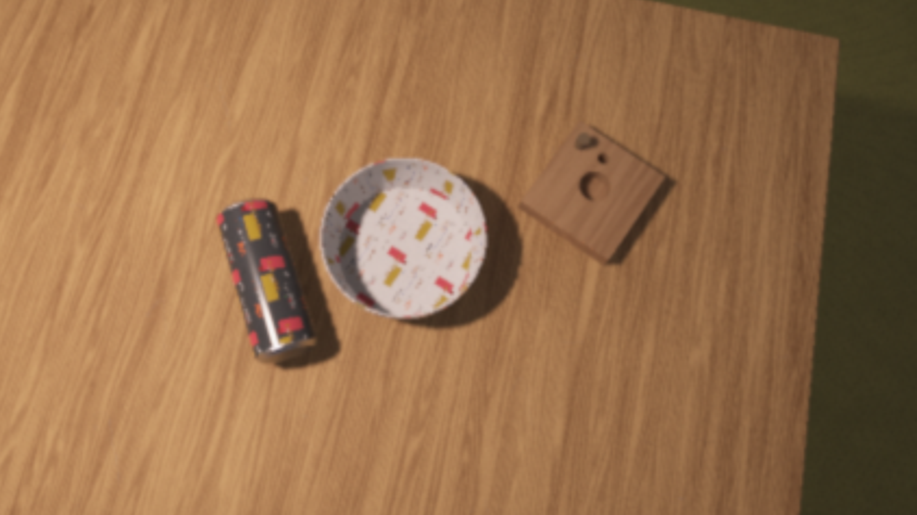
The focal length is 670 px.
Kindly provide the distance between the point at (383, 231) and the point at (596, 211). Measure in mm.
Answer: 192 mm
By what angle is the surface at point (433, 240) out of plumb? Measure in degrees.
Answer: 90 deg
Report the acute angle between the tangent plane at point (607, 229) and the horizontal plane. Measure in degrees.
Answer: 0 deg
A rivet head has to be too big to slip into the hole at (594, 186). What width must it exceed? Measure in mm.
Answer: 29 mm
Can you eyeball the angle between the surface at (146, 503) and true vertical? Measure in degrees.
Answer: 90 deg
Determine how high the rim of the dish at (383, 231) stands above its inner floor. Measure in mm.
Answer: 47 mm
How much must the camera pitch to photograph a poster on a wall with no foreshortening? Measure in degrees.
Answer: 75 deg
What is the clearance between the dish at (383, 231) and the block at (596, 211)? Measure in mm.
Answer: 46 mm
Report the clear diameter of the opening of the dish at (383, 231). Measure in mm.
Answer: 136 mm
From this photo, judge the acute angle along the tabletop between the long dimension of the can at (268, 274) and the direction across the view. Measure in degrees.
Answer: 71 deg
